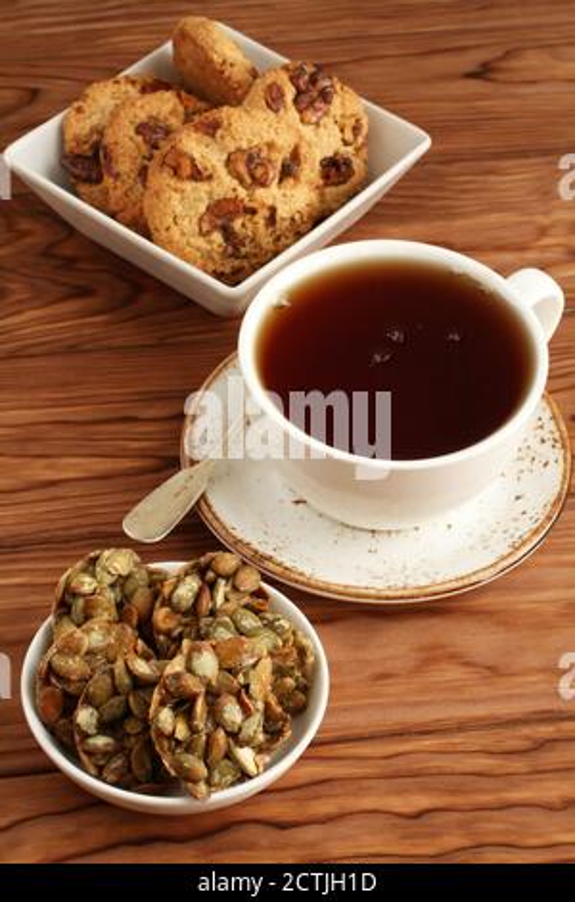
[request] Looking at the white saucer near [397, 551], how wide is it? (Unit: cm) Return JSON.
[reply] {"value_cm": 13.0}
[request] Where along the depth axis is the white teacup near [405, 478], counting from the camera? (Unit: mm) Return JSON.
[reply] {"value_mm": 769}
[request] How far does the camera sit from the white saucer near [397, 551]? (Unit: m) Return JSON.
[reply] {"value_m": 0.803}
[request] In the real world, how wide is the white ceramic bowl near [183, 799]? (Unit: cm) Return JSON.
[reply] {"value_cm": 9.7}
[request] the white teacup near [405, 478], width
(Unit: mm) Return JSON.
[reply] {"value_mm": 109}
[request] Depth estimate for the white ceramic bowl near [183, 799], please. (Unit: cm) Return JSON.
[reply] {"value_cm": 72.0}
